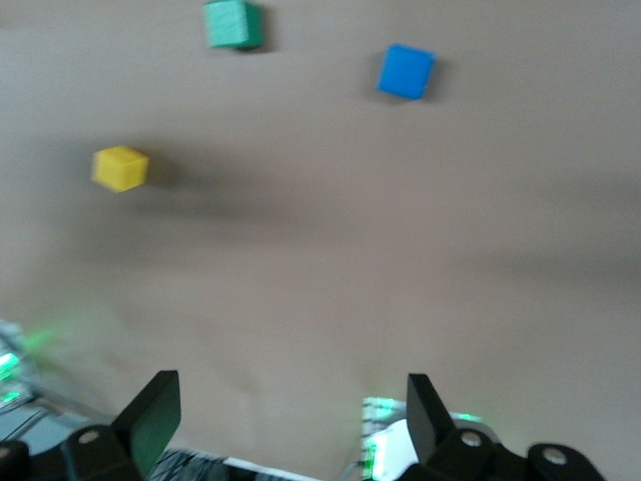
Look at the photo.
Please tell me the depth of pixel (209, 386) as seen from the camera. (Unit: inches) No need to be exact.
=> Along the camera's viewing axis, pixel (209, 386) is 31 inches out.
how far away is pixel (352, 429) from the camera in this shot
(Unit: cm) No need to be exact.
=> In camera coordinates, pixel (352, 429) has a depth of 73 centimetres.
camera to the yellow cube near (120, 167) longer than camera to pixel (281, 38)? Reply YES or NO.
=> YES
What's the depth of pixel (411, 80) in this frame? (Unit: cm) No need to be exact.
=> Seen from the camera, pixel (411, 80) lies at a depth of 43 centimetres.
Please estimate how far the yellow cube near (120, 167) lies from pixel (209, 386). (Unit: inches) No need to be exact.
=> Measured in 3D, the distance from the yellow cube near (120, 167) to pixel (209, 386) is 18 inches.
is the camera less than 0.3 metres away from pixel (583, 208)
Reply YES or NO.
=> NO
